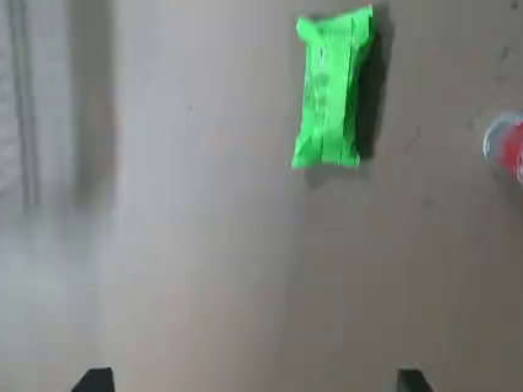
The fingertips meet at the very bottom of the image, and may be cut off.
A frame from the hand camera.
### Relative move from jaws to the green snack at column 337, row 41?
right 4.7 centimetres, up 15.4 centimetres and forward 22.1 centimetres

